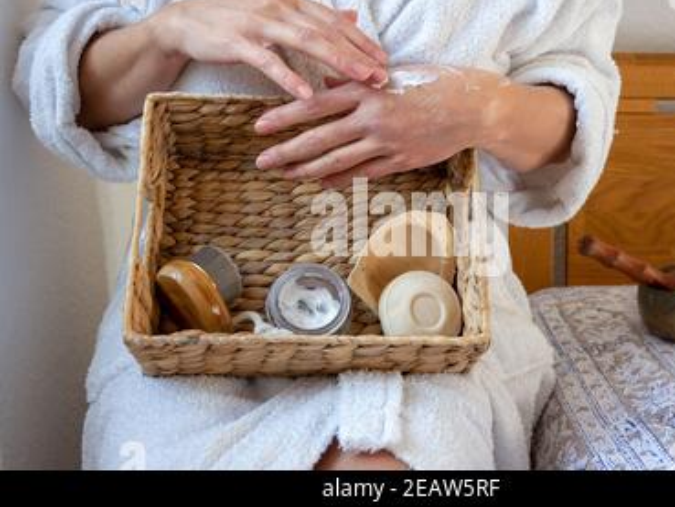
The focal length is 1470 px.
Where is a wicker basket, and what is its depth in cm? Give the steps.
Position in the image: (264, 248)
Edge pixels: (143, 178), (469, 368)
Apparent size = √((469 - 143)² + (368 - 178)²) = 377 px
Real size ≈ 28.2 cm
Depth = focal length × real size / apparent size = 1470 × 28.2 / 377 = 110.0 cm
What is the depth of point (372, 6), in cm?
115.7
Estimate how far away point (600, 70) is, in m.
1.221
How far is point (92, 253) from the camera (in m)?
1.336
